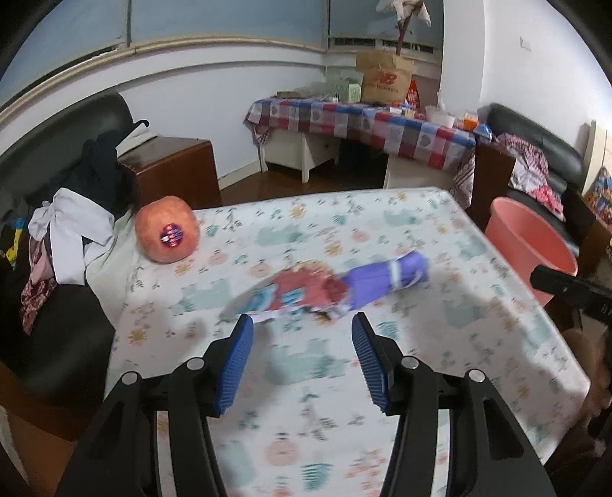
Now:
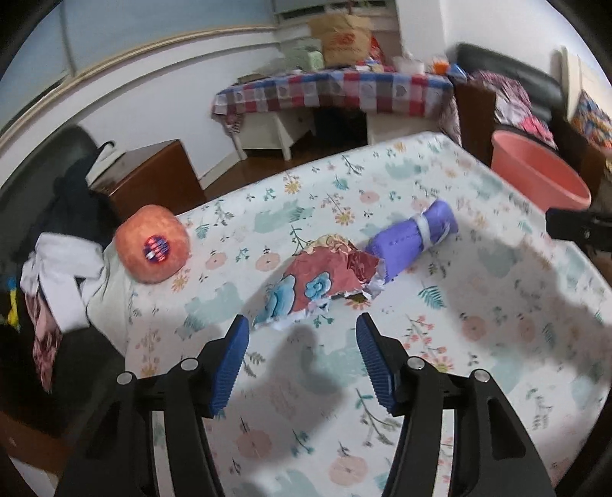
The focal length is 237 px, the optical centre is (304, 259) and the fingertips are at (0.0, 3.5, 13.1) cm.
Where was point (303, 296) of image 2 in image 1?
[280, 300]
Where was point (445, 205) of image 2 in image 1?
[419, 256]
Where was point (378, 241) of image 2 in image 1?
[353, 274]
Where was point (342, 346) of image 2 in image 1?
[303, 351]
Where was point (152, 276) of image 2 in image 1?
[161, 257]
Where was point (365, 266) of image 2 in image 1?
[337, 291]
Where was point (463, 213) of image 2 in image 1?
[440, 266]
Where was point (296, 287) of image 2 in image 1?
[277, 293]
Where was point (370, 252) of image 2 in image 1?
[345, 281]
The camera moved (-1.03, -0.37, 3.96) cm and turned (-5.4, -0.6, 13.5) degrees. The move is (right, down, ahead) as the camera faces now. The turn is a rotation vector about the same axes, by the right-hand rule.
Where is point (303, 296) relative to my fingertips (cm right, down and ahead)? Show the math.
In image 1: (280, 300)
Lens distortion: small
Without the rotation = (280, 300) rotated by (5.4, 0.6, -13.5) degrees = (290, 282)
Parallax in y = 282 − 296 = -14 px
Pixels from centre = 282 − 259 = 23 px
Depth = (focal length × move down − pixels from centre × move ahead) / parallax = (237 × (-0.37) − 23 × 3.96) / (-14) = (-87.69 − 91.08) / (-14) = -178.77 / (-14) = 12.8 cm
Right of the camera = (x − centre x) × depth / focal length = (303 − 304) × 12.8 / 237 = -0.1 cm
Down from the camera = (y − centre y) × depth / focal length = (296 − 259) × 12.8 / 237 = 2.0 cm
Offset = (right, down, depth) − fingertips = (-0.1, 2.0, 12.8) − (0.0, 3.5, 13.1) = (-0.1, -1.5, -0.3) cm
Between the fingers? maybe
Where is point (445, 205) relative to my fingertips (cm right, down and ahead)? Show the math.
In image 1: (419, 256)
Lens distortion: too large to triangulate
Depth ≈ 17.9 cm
Right of the camera ≈ 12.4 cm
Down from the camera ≈ -4.8 cm
Offset = (right, down, depth) − fingertips = (12.4, -4.8, 17.9) − (0.0, 3.5, 13.1) = (12.4, -8.3, 4.8) cm
Between the fingers? no
